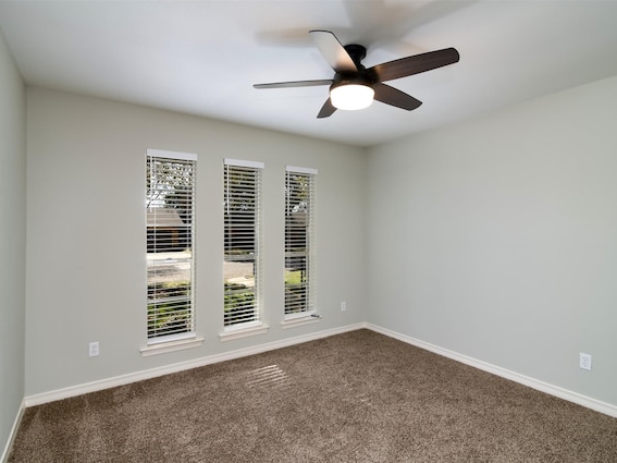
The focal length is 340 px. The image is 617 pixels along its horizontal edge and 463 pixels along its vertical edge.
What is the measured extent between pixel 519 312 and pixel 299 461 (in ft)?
8.01

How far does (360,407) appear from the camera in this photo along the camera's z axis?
2766 millimetres

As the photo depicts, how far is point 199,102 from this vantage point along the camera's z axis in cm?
319

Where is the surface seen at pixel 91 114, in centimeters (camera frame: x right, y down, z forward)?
(-192, -103, 305)

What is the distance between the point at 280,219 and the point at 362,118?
1499 mm

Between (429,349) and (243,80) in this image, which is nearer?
(243,80)

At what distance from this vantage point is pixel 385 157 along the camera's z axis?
15.3ft

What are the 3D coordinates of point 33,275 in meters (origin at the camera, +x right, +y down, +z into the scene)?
(-2.26, 0.36, 2.82)

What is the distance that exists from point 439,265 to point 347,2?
302 centimetres

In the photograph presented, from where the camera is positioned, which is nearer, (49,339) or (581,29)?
(581,29)

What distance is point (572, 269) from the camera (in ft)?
9.54

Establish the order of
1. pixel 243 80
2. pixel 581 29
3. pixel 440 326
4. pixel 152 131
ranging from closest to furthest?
pixel 581 29, pixel 243 80, pixel 152 131, pixel 440 326

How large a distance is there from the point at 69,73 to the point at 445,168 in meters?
3.65

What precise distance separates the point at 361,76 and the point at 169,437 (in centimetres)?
269

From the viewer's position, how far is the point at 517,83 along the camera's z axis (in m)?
2.78

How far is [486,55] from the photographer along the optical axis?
2323 mm

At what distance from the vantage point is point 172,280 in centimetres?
350

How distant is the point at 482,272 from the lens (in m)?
3.57

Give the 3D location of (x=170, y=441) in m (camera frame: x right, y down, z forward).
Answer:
(-0.94, 1.42, 2.33)

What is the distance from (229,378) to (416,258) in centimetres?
255

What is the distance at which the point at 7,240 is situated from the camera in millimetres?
2180

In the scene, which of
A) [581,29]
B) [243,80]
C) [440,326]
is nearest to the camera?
[581,29]

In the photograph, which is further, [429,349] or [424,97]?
[429,349]
